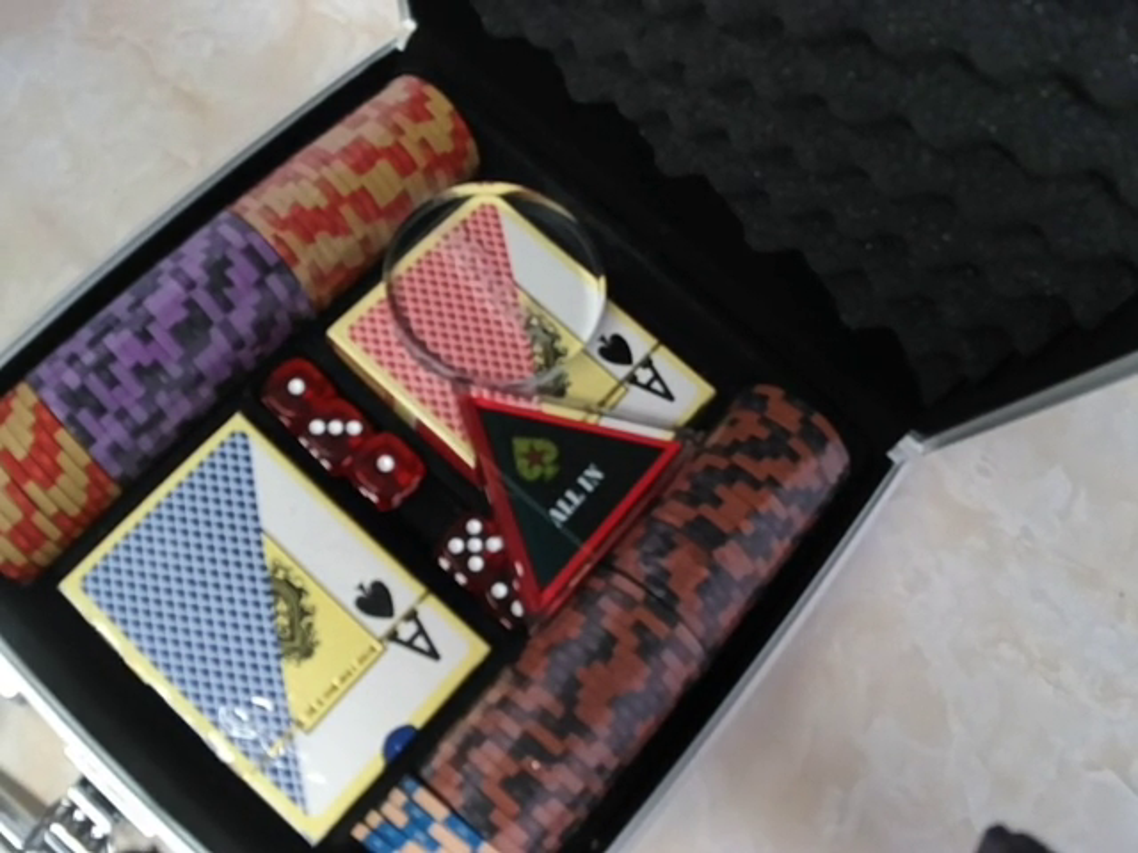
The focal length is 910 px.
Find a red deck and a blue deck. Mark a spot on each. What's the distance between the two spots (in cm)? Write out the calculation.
Red deck: at (447, 311), depth ≈ 24.5 cm
Blue deck: at (198, 576), depth ≈ 21.5 cm
Gap across the image ≈ 9.1 cm
Depth gap = 24.5 - 21.5 = 3.0 cm
Distance = √(gap across the image² + depth gap²) = √(9.1² + 3.0²) = 9.6 cm
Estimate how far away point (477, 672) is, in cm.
22.1
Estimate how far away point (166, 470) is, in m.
0.22
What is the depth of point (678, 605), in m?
0.22
